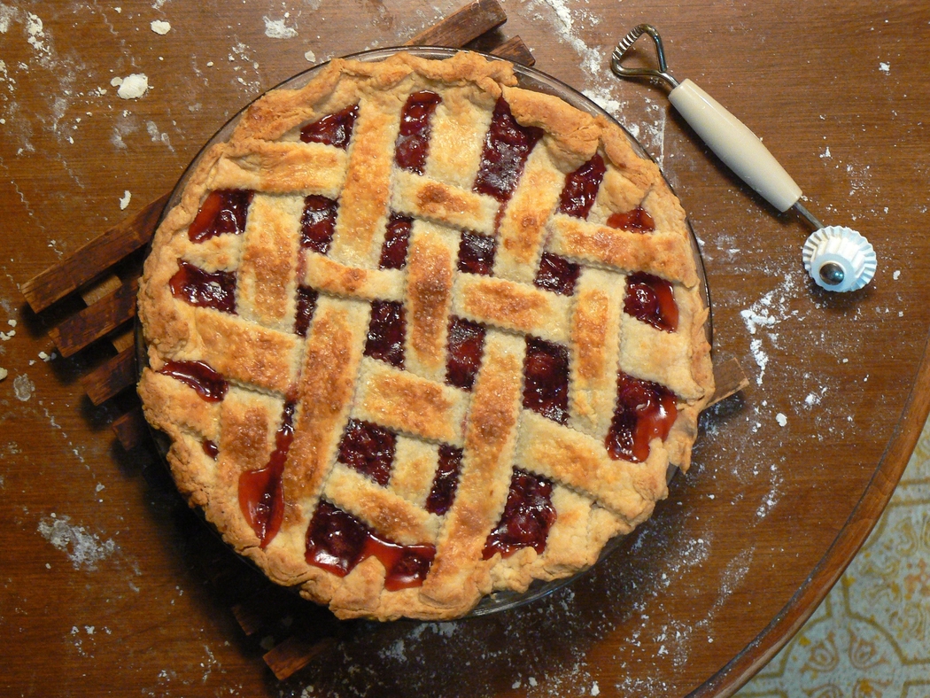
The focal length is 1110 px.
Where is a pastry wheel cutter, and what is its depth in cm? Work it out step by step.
Position in the image: (757, 171)
Opposite edges: (627, 35), (867, 283)
Size in pixels = sqrt((867 - 627)**2 + (283 - 35)**2) = 345 px
Physical size ~ 15.5 cm
Depth = focal length * physical size / size in pixels = 1110 * 15.5 / 345 = 49.9 cm
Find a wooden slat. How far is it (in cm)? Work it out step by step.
Position in the image: (94, 257)
Opposite edges: (29, 301), (166, 201)
Size in pixels = sqrt((166 - 29)**2 + (301 - 201)**2) = 170 px
Physical size ~ 7.4 cm
Depth = focal length * physical size / size in pixels = 1110 * 7.4 / 170 = 48.3 cm
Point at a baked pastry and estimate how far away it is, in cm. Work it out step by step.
Position in the image: (422, 336)
Opposite edges: (143, 327), (706, 341)
Size in pixels = sqrt((706 - 143)**2 + (341 - 327)**2) = 563 px
Physical size ~ 22.6 cm
Depth = focal length * physical size / size in pixels = 1110 * 22.6 / 563 = 44.6 cm
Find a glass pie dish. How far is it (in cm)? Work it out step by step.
Position in the image: (530, 85)
Opposite edges: (391, 52), (572, 577)
Size in pixels = sqrt((572 - 391)**2 + (577 - 52)**2) = 555 px
Physical size ~ 23.7 cm
Depth = focal length * physical size / size in pixels = 1110 * 23.7 / 555 = 47.4 cm
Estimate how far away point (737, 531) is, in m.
0.507
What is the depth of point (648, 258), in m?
0.448
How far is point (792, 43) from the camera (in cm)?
51.5
